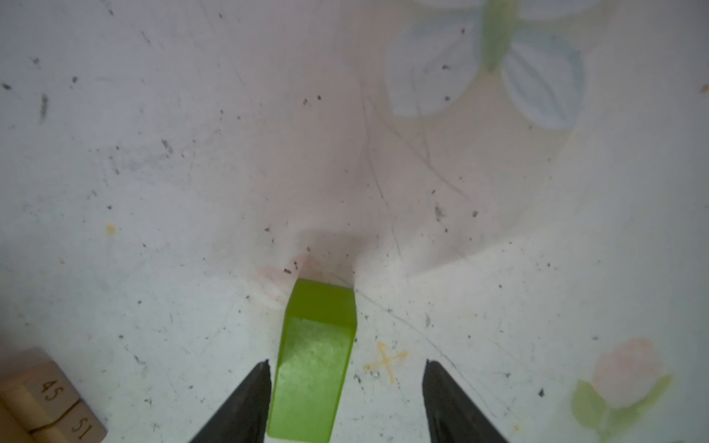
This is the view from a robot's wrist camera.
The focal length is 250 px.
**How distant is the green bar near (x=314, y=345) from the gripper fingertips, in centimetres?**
Approx. 1.6 cm.

